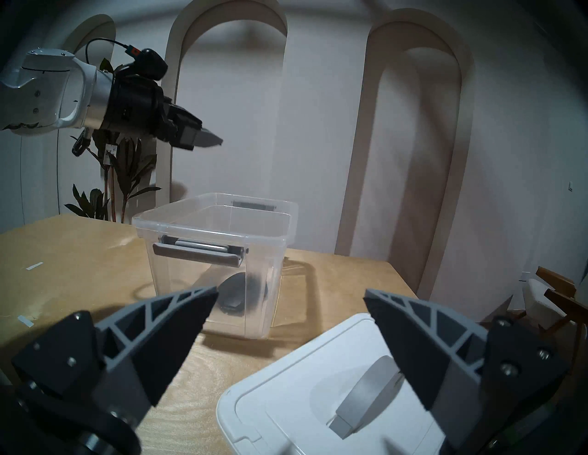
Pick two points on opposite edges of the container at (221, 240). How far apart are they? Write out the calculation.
Actual size ≈ 16.5 cm
Edges: (148, 255), (281, 271)
Size in the image = √((281 - 148)² + (271 - 255)²) = 134 px
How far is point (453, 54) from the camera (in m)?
1.376
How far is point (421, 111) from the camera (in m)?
1.501
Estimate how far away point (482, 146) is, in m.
1.337
